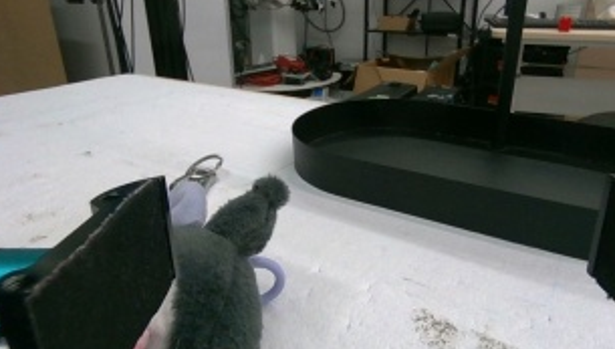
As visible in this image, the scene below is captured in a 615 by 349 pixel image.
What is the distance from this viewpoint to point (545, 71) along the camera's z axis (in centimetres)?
185.5

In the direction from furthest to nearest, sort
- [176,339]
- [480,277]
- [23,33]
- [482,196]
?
[23,33] > [482,196] > [480,277] > [176,339]

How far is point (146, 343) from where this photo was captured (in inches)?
4.72

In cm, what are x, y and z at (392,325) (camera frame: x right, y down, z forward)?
(3.6, 6.4, 18.4)

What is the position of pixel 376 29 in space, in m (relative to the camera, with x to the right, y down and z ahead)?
(0.490, -1.030, 3.083)

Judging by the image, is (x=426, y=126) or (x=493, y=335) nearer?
(x=493, y=335)

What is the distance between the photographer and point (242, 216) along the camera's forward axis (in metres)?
0.165

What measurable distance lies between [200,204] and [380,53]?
10.936 feet

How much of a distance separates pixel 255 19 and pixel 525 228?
314.7cm

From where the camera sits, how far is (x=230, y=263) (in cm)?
14.5

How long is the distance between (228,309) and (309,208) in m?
0.152

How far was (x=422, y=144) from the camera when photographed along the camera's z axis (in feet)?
1.245

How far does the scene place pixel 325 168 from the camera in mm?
297

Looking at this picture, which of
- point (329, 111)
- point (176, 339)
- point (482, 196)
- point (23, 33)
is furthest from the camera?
point (23, 33)

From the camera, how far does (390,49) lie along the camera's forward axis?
10.448 feet

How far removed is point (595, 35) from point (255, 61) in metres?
2.406

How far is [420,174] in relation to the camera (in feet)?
0.838

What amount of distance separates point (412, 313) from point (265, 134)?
0.269 m

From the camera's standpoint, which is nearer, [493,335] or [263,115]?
[493,335]

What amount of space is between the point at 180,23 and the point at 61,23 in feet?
3.646

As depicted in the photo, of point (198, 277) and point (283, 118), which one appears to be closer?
point (198, 277)

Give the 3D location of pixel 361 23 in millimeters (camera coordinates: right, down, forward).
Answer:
(414, -1138, 3275)

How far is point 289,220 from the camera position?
0.271m
